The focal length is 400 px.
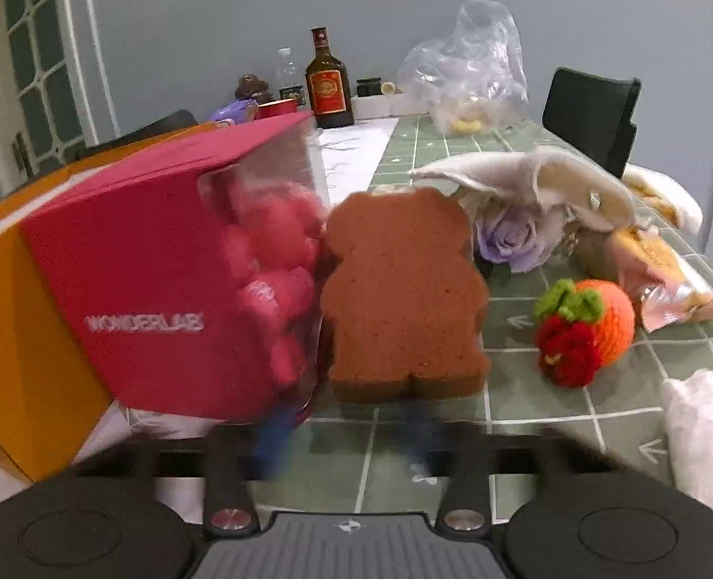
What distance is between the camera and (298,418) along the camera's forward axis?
0.565 ft

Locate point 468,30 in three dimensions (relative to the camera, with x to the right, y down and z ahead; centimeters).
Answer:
(26.0, -60.9, 75.7)

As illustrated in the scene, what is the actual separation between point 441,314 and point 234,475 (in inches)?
4.33

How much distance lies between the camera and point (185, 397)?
174mm

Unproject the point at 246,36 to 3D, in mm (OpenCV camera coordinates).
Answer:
(-303, -714, 920)

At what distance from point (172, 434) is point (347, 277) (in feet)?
0.38

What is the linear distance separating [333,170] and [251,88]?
0.60m

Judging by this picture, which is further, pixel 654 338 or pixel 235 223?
pixel 654 338

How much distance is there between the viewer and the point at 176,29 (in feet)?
3.00

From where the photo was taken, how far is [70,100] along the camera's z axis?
46.44 inches

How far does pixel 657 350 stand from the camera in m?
0.17

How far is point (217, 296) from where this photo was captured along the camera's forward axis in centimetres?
14.0

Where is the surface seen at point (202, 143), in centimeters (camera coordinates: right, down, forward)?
(-6.8, -6.6, 16.0)

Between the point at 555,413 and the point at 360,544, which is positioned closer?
the point at 360,544

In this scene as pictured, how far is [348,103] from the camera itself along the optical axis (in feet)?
2.81

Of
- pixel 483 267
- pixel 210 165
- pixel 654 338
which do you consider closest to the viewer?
pixel 210 165

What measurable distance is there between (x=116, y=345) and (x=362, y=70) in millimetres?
1004

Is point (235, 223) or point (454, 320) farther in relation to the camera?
point (454, 320)

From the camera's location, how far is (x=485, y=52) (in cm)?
72.5

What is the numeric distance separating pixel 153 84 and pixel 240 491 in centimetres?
132.3

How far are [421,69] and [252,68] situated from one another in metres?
0.58

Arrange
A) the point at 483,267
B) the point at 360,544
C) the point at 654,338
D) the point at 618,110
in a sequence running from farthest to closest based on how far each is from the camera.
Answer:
the point at 618,110 → the point at 483,267 → the point at 654,338 → the point at 360,544

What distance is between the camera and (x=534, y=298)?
223 mm
